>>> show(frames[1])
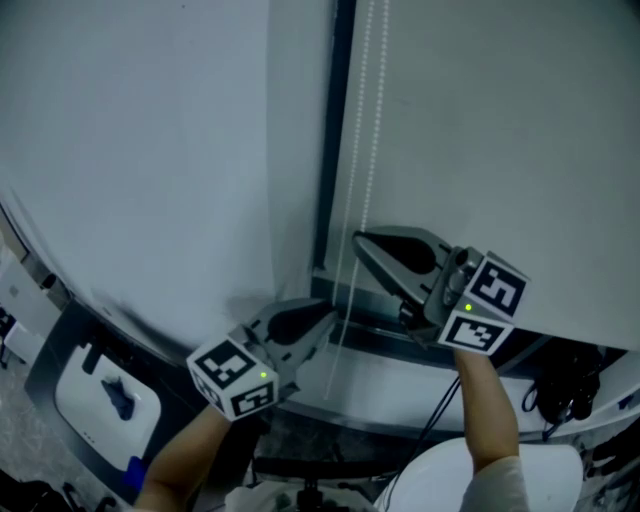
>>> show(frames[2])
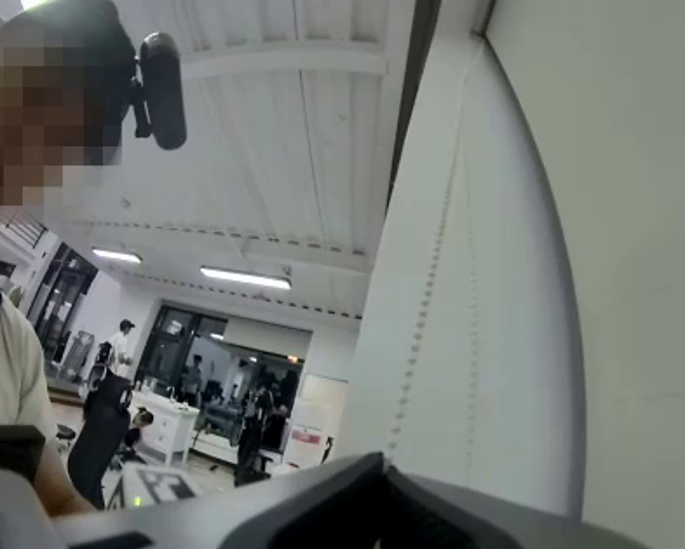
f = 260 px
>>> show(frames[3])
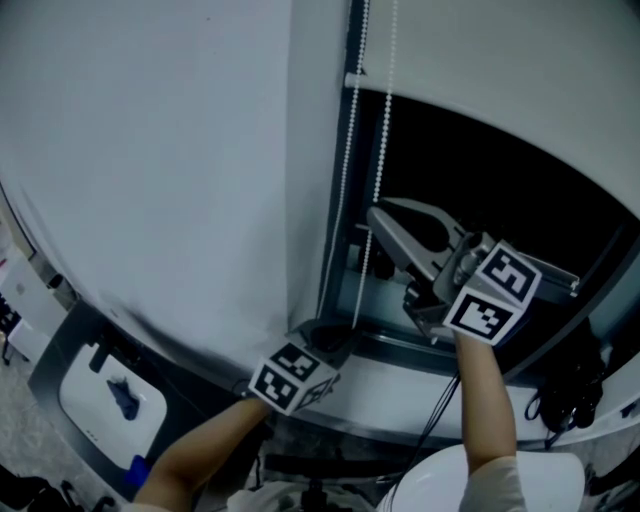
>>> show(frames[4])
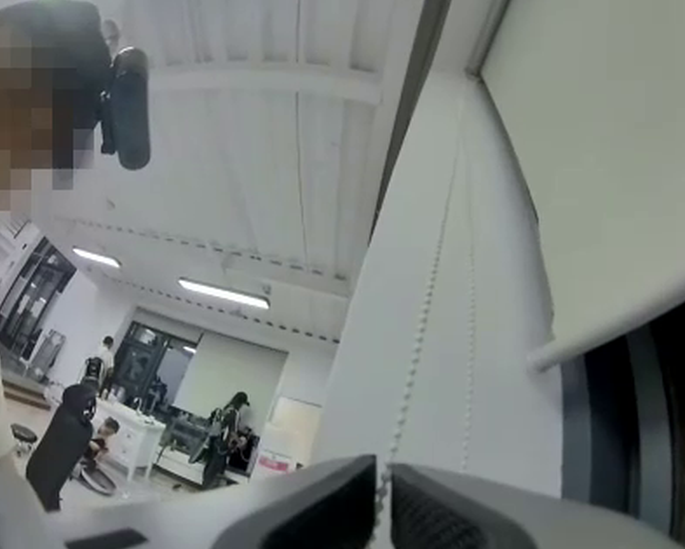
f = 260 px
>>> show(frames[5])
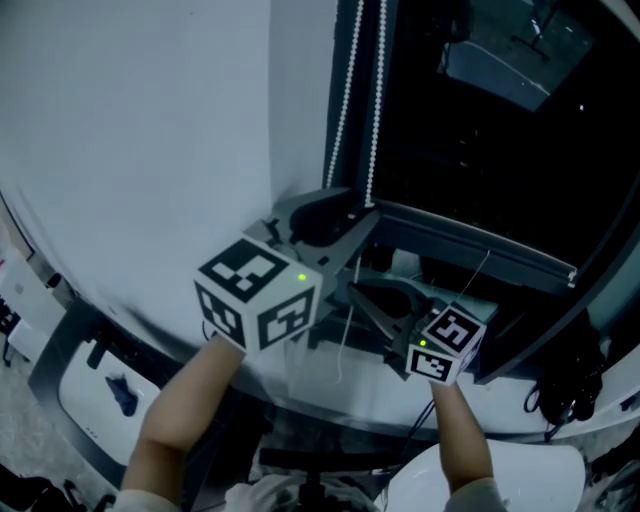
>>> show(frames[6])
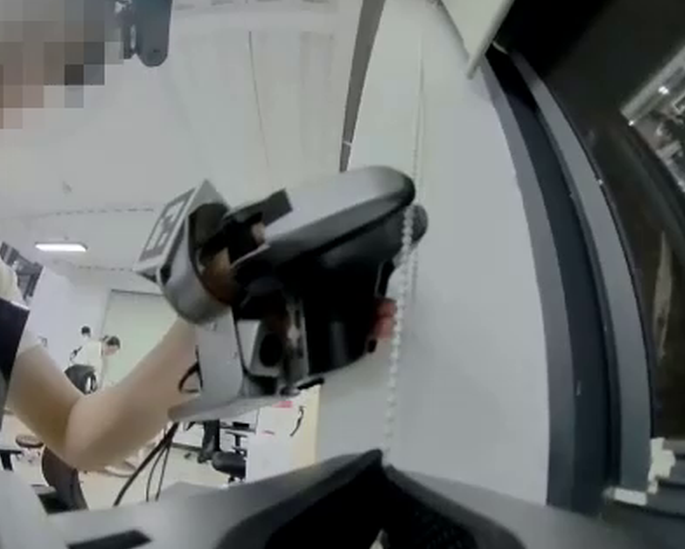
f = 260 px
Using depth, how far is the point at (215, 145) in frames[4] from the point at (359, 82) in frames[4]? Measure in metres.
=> 1.16 metres
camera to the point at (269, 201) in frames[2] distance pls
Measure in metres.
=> 2.31 metres
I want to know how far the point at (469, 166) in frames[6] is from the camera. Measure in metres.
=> 0.32 metres
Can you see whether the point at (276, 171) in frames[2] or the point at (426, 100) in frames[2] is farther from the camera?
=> the point at (276, 171) in frames[2]
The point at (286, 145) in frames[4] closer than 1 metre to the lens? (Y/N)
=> N
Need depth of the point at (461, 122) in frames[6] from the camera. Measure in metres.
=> 0.37 metres
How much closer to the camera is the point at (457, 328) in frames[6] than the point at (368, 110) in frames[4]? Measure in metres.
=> 1.10 metres
